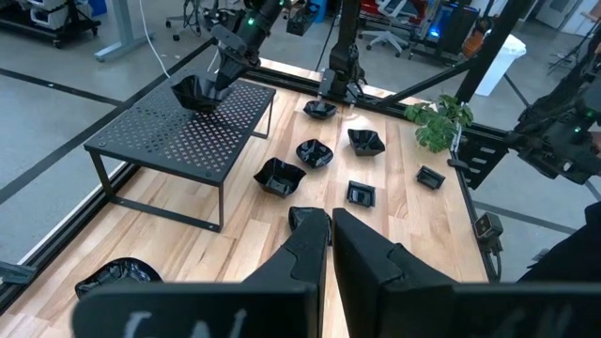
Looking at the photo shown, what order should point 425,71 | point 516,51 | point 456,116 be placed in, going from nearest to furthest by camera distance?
point 456,116
point 516,51
point 425,71

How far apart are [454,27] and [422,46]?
1.353 feet

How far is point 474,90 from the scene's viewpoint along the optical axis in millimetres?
859

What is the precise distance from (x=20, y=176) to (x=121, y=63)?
1.340m

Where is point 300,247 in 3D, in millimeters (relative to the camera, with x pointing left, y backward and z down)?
(0, -74, 18)

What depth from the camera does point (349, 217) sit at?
9.6 centimetres

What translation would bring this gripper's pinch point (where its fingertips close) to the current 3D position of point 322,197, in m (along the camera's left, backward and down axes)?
(-0.032, -0.539, 0.036)

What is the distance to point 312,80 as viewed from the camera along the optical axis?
1.013 metres

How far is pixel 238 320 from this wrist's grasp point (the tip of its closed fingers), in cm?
7.7

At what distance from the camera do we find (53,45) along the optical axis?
248.4cm

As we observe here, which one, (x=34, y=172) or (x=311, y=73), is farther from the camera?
(x=34, y=172)

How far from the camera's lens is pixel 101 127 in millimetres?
1910

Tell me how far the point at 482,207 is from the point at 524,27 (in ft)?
16.130

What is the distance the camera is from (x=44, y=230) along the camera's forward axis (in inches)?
52.93

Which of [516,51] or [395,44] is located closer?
[516,51]

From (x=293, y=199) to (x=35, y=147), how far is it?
6.021 ft

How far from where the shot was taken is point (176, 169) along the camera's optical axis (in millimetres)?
445

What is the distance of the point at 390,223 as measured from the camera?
0.631 m

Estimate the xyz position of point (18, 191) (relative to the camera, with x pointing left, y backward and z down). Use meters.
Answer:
(1.392, -1.471, 0.095)

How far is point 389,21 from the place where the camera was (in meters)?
3.884

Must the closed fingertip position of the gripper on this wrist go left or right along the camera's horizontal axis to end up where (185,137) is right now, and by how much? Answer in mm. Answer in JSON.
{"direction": "left", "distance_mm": 204}

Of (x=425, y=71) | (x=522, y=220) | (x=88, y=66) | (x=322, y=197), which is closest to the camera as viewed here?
(x=322, y=197)

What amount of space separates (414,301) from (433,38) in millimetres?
4330

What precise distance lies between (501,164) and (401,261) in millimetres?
2942

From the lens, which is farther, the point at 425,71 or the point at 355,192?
the point at 425,71

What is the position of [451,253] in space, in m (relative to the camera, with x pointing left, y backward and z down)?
(-0.295, -0.601, 0.162)

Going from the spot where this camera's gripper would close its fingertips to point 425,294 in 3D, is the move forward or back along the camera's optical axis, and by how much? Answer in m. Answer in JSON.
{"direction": "back", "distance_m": 0.066}
